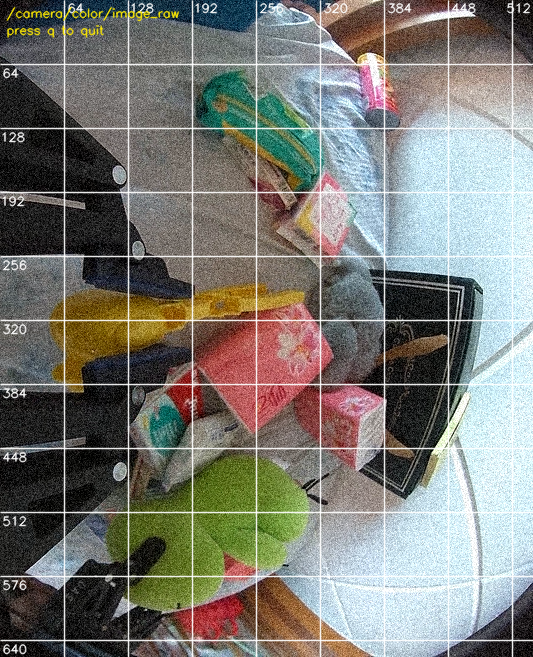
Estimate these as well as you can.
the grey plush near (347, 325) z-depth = 26.0cm
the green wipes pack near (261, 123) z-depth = 17.6cm
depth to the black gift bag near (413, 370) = 24.9cm
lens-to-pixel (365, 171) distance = 32.9cm
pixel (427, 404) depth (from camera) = 22.6cm
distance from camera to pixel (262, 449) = 31.6cm
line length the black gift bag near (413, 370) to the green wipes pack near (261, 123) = 30.3cm
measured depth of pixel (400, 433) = 25.2cm
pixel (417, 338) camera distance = 23.4cm
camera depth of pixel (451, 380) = 20.6cm
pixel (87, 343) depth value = 8.2cm
